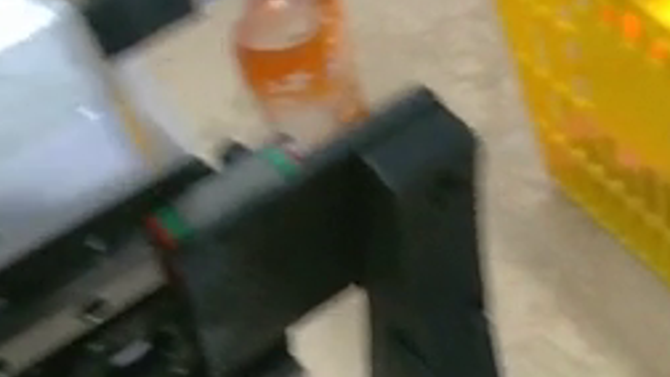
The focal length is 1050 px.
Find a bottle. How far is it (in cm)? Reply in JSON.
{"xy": [291, 33], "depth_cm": 47.9}
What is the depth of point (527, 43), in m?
0.516
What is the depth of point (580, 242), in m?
0.603
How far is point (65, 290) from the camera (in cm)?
18.1
